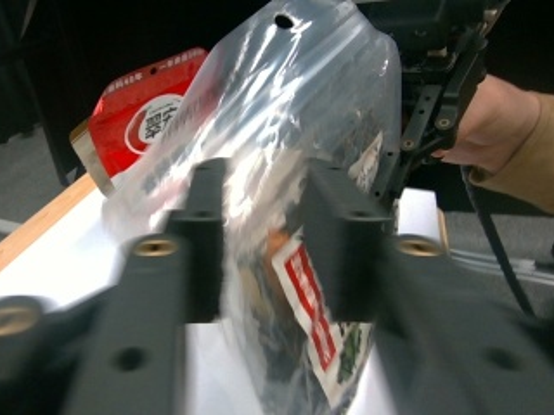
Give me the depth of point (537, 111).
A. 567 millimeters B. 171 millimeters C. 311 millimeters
C
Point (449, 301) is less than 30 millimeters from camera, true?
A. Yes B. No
B
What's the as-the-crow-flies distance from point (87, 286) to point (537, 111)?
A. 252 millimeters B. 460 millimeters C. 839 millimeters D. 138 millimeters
B
